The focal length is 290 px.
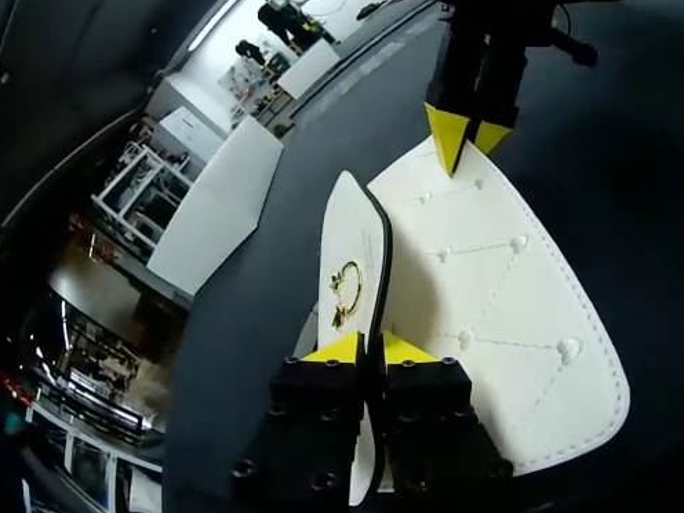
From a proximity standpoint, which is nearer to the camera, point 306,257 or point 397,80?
point 306,257

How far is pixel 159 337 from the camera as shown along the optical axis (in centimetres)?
366.7

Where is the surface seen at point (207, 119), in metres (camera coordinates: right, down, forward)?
(-2.482, -2.386, 4.438)

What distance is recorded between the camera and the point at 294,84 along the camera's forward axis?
1321 millimetres

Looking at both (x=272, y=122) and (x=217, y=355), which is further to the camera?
(x=272, y=122)

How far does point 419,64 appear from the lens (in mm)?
434

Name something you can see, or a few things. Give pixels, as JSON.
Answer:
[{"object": "white handbag", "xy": [494, 304]}, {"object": "gold ring clasp", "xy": [346, 290]}]

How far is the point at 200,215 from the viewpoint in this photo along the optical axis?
0.51 meters

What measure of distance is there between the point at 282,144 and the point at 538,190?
83.4 cm

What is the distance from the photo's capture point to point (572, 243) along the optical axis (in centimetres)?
12.4

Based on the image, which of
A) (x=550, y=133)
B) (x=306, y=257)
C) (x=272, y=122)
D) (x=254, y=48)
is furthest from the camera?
(x=272, y=122)

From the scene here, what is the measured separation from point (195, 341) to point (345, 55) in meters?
1.39

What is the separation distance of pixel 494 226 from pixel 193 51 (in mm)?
5920

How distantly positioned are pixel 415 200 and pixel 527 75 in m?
0.21

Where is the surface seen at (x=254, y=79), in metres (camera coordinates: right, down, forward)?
(-1.684, -3.173, 4.457)

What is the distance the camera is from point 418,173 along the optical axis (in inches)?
7.03

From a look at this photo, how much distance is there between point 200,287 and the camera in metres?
0.65

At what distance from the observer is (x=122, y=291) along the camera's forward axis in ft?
11.18
